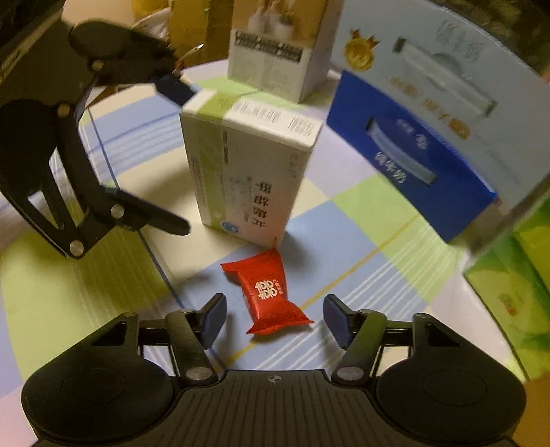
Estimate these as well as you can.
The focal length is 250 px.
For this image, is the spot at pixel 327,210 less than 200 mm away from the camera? No
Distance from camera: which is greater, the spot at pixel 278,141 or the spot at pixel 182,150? The spot at pixel 182,150
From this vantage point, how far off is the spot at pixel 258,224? 186 mm
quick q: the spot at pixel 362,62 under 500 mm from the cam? Yes
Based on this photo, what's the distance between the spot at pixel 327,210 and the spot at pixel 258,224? 93 mm
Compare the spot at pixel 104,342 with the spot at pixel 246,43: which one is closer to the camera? The spot at pixel 104,342
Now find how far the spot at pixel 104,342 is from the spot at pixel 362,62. 326 mm
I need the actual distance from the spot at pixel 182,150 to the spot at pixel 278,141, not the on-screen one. 190 mm
